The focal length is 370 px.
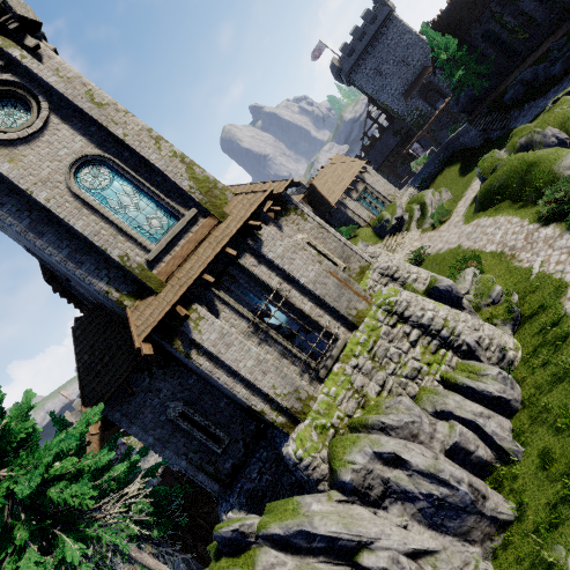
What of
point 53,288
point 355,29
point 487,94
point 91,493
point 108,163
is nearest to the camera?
point 91,493

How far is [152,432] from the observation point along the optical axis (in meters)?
13.8

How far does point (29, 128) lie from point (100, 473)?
12.4m

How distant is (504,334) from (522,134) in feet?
62.8

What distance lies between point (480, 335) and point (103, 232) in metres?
13.5

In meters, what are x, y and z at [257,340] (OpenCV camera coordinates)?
(-0.95, 1.87, 12.70)

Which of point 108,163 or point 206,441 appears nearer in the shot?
point 108,163

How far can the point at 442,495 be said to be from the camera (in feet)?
32.4

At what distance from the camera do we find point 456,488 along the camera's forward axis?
9732 mm

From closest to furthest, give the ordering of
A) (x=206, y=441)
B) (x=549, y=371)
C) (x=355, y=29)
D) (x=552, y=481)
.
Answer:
(x=552, y=481) < (x=549, y=371) < (x=206, y=441) < (x=355, y=29)

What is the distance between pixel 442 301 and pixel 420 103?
5191 centimetres

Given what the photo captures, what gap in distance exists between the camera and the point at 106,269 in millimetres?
12125

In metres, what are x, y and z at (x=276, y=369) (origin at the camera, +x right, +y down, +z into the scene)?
(-0.27, 2.79, 12.42)

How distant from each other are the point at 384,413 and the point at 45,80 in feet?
52.0

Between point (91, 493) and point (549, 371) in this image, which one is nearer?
point (91, 493)

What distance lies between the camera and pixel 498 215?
20477mm

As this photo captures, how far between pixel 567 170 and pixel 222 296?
1688 cm

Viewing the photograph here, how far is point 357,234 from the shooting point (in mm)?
35756

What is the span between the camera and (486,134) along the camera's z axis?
34631mm

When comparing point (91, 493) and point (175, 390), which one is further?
point (175, 390)

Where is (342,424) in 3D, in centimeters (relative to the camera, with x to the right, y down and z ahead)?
(187, 451, 1212)

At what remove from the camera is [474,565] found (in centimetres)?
963

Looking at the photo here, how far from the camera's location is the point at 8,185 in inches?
471
